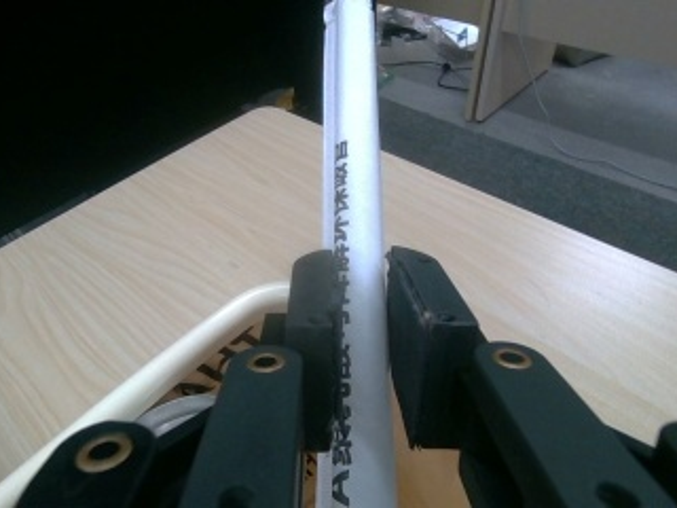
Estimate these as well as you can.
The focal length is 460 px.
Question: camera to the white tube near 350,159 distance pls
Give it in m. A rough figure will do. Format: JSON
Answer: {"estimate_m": 0.12}

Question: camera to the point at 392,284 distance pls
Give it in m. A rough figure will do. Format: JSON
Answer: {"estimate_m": 0.09}

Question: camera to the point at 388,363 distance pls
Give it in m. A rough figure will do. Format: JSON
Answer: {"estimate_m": 0.09}

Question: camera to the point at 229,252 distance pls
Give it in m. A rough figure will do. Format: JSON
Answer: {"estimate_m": 0.38}

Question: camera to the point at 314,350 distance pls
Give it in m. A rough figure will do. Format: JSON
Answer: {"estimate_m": 0.08}

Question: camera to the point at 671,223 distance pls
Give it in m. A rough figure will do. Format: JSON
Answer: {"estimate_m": 1.28}

